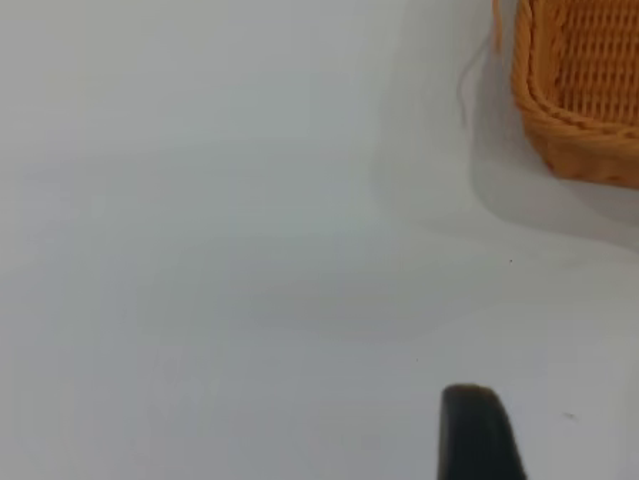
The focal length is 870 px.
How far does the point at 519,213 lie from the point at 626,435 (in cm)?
14.2

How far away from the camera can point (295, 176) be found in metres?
0.545

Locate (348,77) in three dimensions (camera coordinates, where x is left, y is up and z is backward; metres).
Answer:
(-0.019, 0.107, -0.579)

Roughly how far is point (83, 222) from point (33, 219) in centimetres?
3.0

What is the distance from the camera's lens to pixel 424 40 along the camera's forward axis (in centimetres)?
59.2

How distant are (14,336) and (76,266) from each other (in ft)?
0.172

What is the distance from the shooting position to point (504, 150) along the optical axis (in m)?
0.551

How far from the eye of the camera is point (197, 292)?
1.676 feet

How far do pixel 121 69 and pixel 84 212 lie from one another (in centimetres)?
10.9

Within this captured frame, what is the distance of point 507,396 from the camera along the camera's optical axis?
47.8 centimetres

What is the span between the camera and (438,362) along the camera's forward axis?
1.600 feet

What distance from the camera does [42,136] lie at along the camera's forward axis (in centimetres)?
56.2

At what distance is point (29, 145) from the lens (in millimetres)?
559

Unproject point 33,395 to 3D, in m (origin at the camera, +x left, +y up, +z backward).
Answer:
(0.157, -0.085, -0.484)

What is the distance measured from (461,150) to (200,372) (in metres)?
0.213

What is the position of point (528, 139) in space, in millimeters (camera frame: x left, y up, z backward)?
(-132, 64, -551)

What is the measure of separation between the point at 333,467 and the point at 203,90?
0.260 m

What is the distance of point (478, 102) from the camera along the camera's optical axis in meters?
0.568
